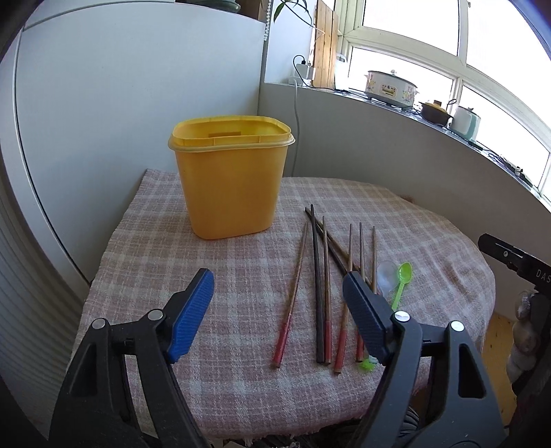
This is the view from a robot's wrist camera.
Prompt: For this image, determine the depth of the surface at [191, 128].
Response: About 0.259m.

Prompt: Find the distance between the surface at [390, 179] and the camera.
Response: About 0.494m.

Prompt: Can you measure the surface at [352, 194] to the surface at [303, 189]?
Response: About 0.105m.

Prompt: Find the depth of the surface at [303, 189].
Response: About 0.415m.

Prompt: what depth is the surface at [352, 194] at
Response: About 0.422m.

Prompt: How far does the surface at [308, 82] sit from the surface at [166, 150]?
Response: About 0.550m.

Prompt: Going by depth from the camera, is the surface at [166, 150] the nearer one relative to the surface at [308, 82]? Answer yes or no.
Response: Yes.

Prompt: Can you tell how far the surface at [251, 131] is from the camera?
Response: About 0.298m.

